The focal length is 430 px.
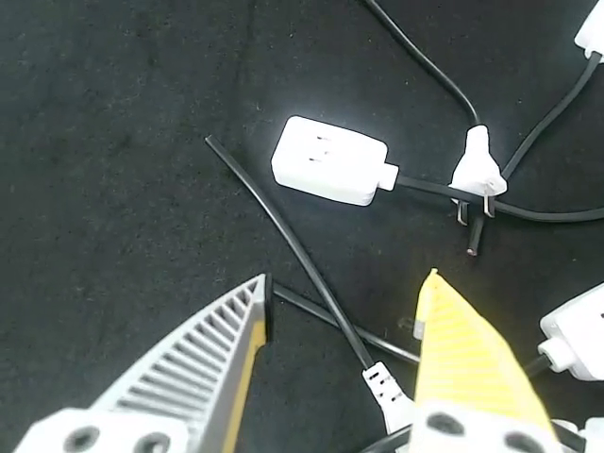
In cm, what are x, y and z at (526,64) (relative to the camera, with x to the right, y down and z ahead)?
(12.4, -8.3, 22.9)

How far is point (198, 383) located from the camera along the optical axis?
0.288ft

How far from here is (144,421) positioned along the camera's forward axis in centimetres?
7.4

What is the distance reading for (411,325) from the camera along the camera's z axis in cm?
18.6

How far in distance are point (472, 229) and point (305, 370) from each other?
9.8 centimetres

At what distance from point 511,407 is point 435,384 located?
0.57 inches

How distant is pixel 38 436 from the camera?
2.73 inches

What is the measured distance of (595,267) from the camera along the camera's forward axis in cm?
19.0

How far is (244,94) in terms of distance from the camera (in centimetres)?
23.3

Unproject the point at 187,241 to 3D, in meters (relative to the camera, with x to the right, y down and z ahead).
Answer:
(-0.050, 0.010, 0.206)

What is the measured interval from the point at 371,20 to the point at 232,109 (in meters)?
0.096

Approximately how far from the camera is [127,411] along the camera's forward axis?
0.079 m

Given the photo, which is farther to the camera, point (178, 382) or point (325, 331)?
point (325, 331)

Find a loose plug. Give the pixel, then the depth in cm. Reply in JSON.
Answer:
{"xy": [477, 170], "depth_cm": 19.5}

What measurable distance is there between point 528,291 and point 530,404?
124 millimetres

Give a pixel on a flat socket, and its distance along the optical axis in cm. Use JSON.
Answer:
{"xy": [330, 160], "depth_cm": 19.4}

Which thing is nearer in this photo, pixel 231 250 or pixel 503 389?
pixel 503 389

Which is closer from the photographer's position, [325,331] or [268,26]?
[325,331]

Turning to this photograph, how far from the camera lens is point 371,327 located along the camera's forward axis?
18.7 centimetres
